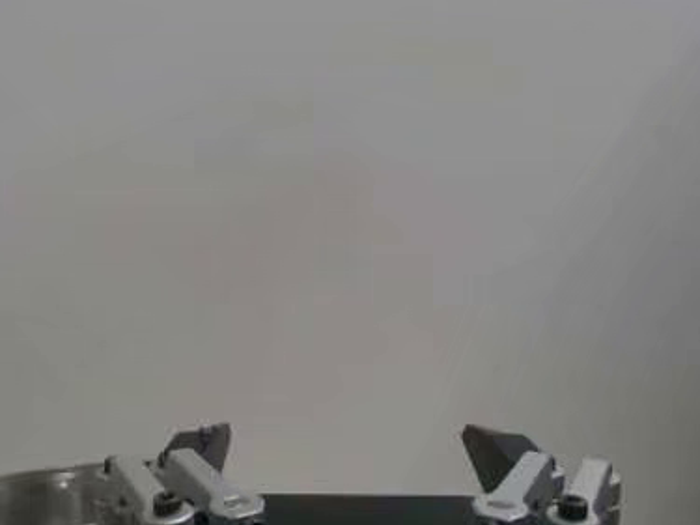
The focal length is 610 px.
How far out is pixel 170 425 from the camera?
2.246ft

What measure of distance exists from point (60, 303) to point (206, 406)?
205 millimetres

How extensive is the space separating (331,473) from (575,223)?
17.19 inches

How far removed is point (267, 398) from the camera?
0.70 meters

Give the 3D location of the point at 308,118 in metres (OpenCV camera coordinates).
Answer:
(-0.052, -0.175, 0.758)

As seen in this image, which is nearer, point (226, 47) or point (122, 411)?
point (122, 411)

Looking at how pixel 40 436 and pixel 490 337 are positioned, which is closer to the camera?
pixel 40 436

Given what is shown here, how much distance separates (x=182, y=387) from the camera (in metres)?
0.69

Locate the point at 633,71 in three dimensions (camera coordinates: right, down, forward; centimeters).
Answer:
(37.1, -24.9, 83.0)

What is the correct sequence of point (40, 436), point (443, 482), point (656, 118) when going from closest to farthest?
1. point (40, 436)
2. point (443, 482)
3. point (656, 118)

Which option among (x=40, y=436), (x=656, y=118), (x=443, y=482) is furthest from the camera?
(x=656, y=118)

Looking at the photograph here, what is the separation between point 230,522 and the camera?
0.14m

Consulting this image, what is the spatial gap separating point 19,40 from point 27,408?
1.426ft

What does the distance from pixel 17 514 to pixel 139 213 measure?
1.205ft

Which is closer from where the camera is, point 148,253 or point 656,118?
point 148,253

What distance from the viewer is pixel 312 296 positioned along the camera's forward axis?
0.73 meters

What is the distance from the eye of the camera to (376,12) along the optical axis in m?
0.79

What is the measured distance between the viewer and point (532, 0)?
0.82 m

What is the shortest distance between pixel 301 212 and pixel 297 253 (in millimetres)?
50

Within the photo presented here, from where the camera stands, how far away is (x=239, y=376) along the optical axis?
0.70 m

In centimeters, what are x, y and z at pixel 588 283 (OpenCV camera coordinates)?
(30.0, 2.7, 78.6)

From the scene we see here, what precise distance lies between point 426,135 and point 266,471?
451 mm

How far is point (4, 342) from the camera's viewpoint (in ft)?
2.20
